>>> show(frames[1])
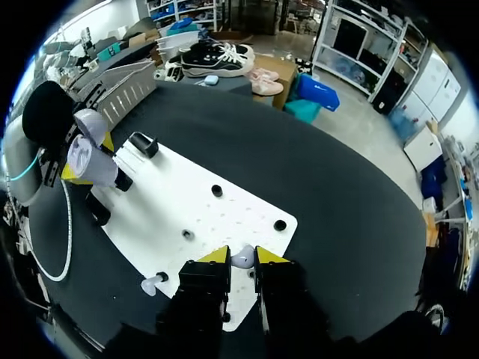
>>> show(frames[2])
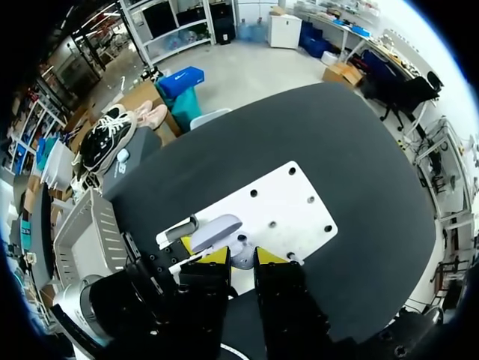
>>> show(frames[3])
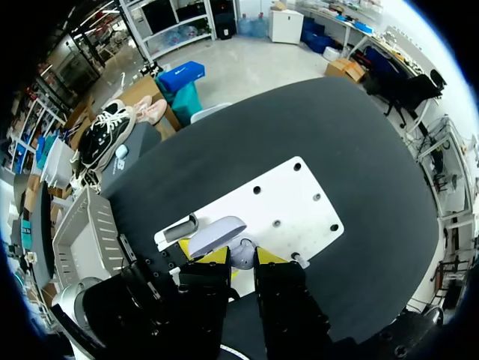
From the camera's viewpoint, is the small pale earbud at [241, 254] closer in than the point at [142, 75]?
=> yes
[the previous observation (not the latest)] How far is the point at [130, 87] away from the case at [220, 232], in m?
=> 2.905 metres
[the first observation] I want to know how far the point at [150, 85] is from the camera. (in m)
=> 0.280 metres
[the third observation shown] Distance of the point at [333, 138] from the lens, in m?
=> 0.280 metres
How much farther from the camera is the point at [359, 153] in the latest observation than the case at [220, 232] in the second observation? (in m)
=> 0.151 metres
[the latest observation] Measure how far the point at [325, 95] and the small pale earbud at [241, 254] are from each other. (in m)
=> 0.416 metres
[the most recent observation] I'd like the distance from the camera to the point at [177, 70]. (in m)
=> 0.898 metres
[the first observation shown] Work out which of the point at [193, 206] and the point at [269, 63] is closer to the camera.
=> the point at [193, 206]
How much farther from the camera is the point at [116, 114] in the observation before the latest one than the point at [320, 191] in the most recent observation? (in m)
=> 0.204 metres
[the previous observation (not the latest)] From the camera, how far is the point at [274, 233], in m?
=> 0.247 metres
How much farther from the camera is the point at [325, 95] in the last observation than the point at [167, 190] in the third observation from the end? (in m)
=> 0.134 metres
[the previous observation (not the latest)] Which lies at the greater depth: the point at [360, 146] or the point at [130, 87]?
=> the point at [130, 87]
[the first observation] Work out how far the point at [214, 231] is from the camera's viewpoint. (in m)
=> 0.166 metres
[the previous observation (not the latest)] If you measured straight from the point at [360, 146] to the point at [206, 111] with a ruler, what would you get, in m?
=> 1.357 metres
